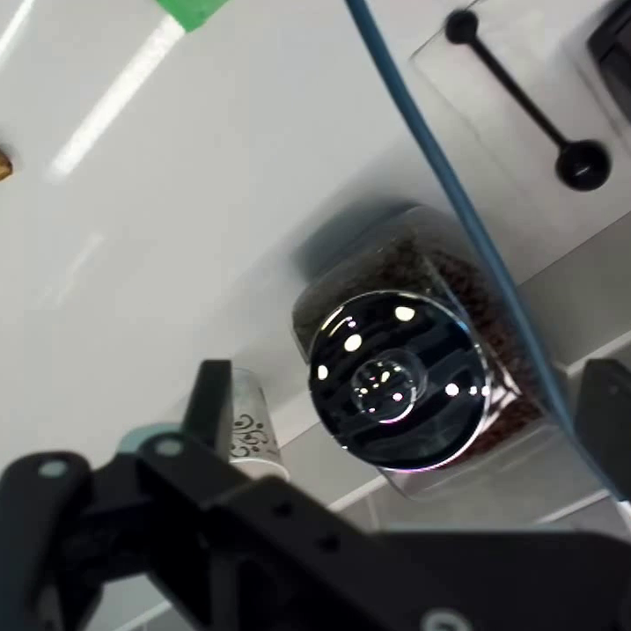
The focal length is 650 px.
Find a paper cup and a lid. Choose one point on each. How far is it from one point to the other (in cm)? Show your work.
Paper cup: at (255, 451), depth ≈ 57.9 cm
Lid: at (396, 359), depth ≈ 42.7 cm
Offset in the image plane ≈ 13.6 cm
Depth offset = 57.9 - 42.7 = 15.2 cm
Distance = √(offset in the image plane² + depth offset²) = √(13.6² + 15.2²) = 20.4 cm
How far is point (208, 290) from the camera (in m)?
0.57
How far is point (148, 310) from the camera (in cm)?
57.4
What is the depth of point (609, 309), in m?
0.55
